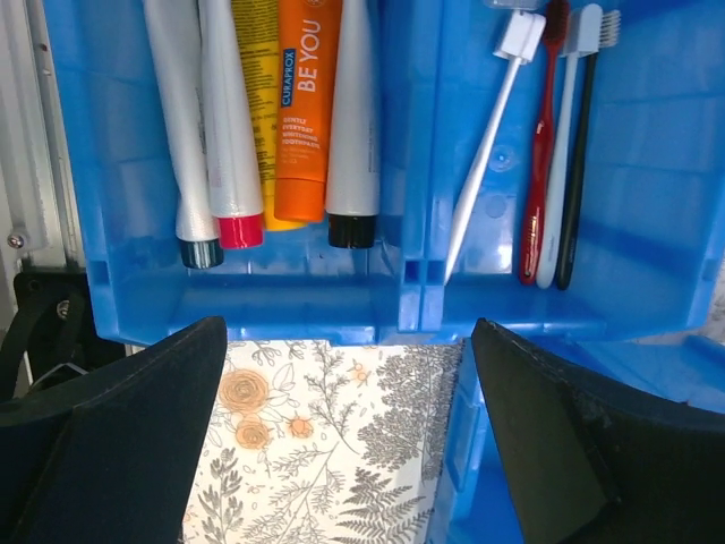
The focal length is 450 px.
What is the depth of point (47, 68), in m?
0.267
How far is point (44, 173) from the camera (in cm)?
28.4
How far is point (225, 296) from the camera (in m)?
0.297
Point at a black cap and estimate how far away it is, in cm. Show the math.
Pixel: (351, 231)
Edges: (329, 231), (374, 231)
Apparent size = 374 - 329 = 45 px
Actual size: about 2.5 cm
Distance from the camera = focal length * actual size / apparent size = 450 * 2.5 / 45 = 25.0 cm
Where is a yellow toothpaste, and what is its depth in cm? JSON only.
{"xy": [257, 36], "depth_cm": 25.1}
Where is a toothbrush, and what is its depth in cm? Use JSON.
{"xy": [613, 19], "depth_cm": 26.3}
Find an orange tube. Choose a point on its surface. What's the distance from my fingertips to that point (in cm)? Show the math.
Where the fingertips would meet: pixel (349, 329), depth: about 14.9 cm
Orange tube: pixel (308, 22), depth: about 23.8 cm
Ahead = object depth - fingertip depth = 23.8 - 14.9 = 8.9 cm
Right of the fingertips: about -2.3 cm
Down from the fingertips: about -15.5 cm
Distance = sqrt(ahead^2 + right^2 + down^2) = sqrt(8.9^2 + (-2.3)^2 + (-15.5)^2) = 18.0 cm
